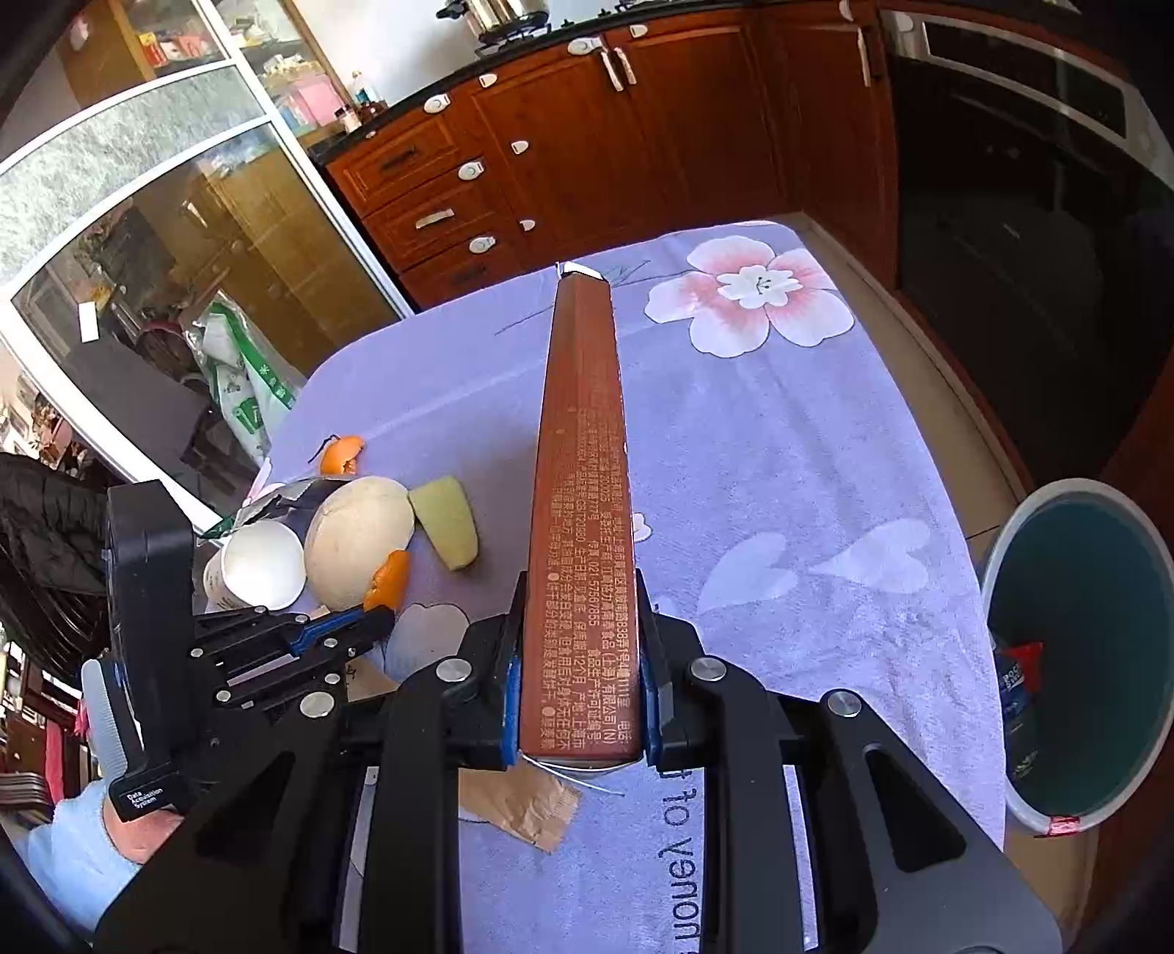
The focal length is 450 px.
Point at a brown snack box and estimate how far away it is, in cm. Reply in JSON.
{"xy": [580, 654], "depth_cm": 8.6}
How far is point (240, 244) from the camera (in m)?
0.71
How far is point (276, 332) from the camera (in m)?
0.88
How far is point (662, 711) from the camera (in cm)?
7.2
